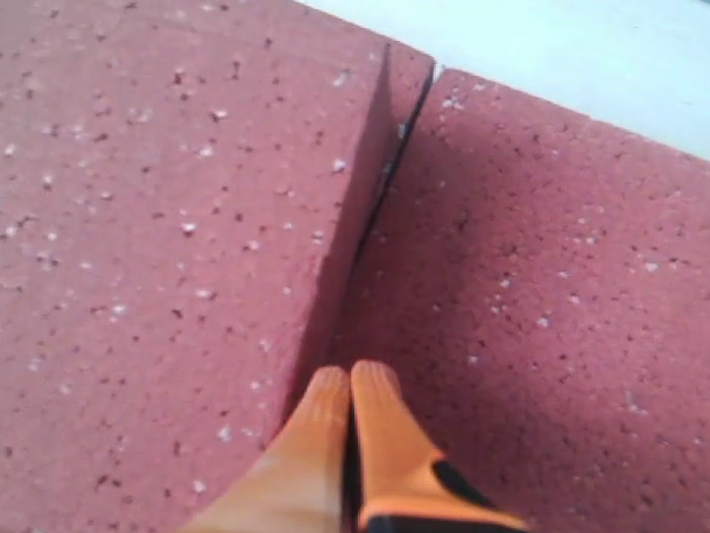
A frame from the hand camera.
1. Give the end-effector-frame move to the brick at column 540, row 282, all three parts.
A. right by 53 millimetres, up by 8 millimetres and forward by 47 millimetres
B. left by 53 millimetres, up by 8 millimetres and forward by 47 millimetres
A. right by 53 millimetres, up by 8 millimetres and forward by 47 millimetres
